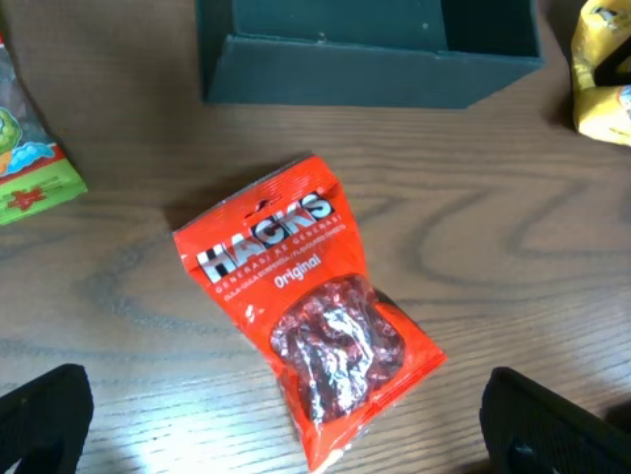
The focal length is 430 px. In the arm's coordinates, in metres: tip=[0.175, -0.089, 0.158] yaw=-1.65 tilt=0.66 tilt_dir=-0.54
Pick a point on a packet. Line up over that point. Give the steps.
Packet: at (272, 254)
Going straight down, the gripper lands at: (187, 327)
Error right in the image ≈ 0.044 m
Error up in the image ≈ 0.043 m
Image right, in the arm's axes = (cos(yaw), sin(yaw)) = (cos(-1.65), sin(-1.65)) = (-0.079, -0.997)
Image up, in the arm's axes = (-sin(yaw), cos(yaw)) = (0.997, -0.079)
Move = error right × image right + error up × image up = 0.044 × (-0.079, -0.997) + 0.043 × (0.997, -0.079) = (0.039, -0.047) m
New position = tip + move = (0.175, -0.089) + (0.039, -0.047) = (0.214, -0.136) m
Distance to move = √(0.039² + (-0.047)²) = 0.061 m
Already lined up (within 0.02 m)? 0.061 ≥ 0.02, so no
